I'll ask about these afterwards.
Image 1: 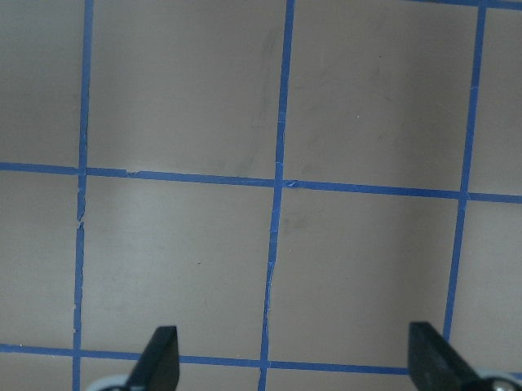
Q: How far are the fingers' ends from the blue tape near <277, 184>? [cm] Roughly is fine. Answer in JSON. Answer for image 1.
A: {"value_cm": 32}
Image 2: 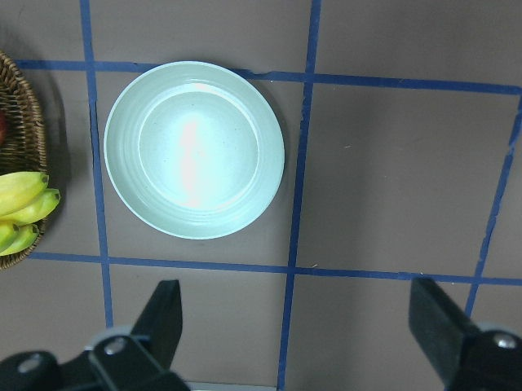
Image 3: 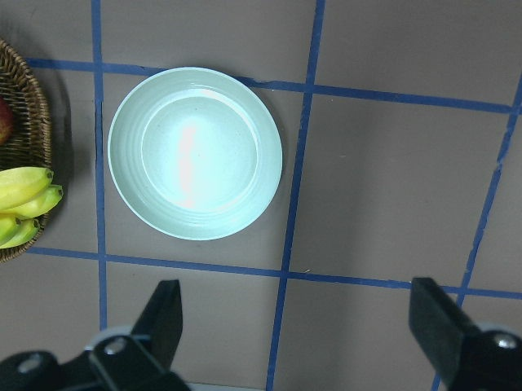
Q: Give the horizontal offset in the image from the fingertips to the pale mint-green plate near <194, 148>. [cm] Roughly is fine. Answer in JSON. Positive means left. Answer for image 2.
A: {"left_cm": 10}
